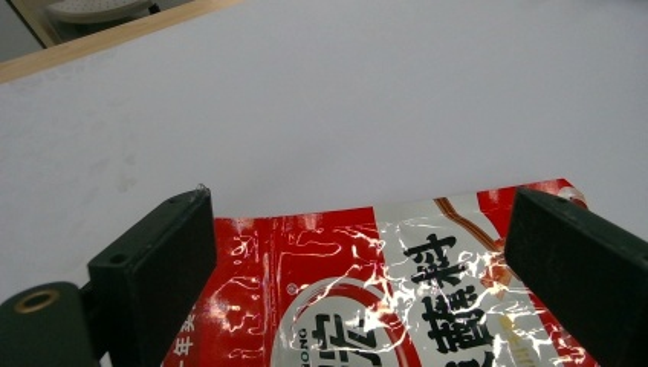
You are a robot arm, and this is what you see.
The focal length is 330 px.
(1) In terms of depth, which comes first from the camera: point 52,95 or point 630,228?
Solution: point 630,228
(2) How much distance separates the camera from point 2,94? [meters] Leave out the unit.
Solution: 0.276
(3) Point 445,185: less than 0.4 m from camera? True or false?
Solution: true
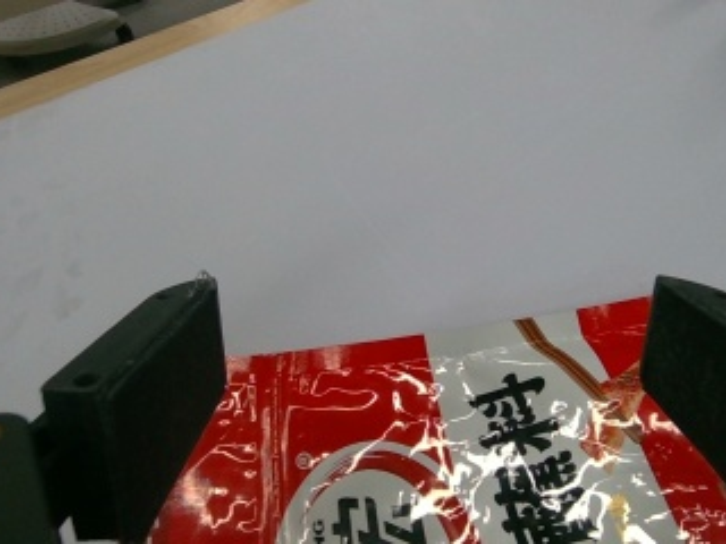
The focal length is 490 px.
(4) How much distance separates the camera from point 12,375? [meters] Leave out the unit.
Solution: 0.202
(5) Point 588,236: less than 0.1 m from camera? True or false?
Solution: false
